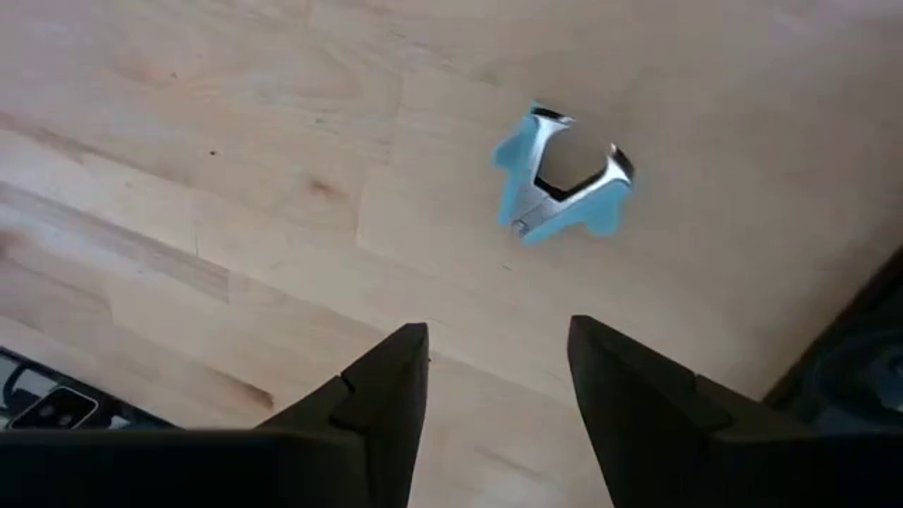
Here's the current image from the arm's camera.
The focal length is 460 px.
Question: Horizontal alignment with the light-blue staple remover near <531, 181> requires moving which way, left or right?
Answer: right

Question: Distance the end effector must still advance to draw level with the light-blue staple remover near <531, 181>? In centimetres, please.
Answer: 7.0

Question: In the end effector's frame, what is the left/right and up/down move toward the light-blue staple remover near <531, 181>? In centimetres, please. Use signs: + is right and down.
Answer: (1.7, -2.3)

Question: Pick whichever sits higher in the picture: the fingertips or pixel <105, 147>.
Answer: pixel <105, 147>

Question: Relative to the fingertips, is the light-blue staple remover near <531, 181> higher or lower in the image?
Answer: higher

